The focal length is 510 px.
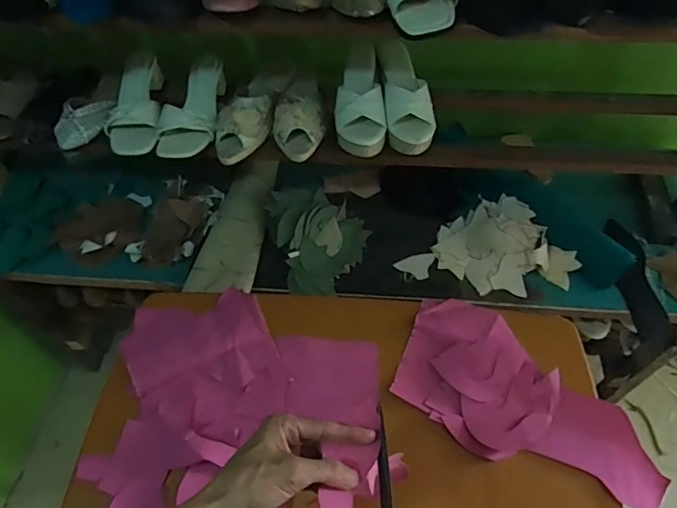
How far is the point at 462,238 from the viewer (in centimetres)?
102.8

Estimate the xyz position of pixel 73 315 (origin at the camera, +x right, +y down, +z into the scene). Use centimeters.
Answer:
(-72.2, 16.8, 137.5)

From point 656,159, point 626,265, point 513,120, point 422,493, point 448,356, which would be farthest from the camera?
point 513,120

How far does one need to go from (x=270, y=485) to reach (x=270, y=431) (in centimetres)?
4.9

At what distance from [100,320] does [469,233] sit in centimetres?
102.2

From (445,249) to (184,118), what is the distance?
0.55 m

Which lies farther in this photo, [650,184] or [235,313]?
[650,184]

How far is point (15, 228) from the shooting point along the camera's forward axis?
107.2 cm

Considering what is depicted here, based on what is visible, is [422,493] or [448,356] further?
[448,356]

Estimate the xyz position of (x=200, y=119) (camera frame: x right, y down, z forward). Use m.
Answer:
(-0.234, -0.227, 0.856)

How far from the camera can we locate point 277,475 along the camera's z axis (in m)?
0.40

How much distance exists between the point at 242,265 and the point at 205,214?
0.16 metres

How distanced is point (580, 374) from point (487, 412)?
0.569ft

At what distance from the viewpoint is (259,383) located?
30.25 inches

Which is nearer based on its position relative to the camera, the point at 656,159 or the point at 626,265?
the point at 656,159

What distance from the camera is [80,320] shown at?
4.544 feet

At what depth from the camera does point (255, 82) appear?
93.4 centimetres

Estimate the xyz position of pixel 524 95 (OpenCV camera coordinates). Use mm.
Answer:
(358, -305, 978)

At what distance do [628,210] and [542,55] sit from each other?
39.6 centimetres

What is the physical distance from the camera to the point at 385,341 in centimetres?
90.1

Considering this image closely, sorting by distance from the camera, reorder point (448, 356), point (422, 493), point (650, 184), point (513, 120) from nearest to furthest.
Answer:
point (422, 493)
point (448, 356)
point (650, 184)
point (513, 120)

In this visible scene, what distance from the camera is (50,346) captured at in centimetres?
136.8

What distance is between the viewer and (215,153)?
33.90 inches
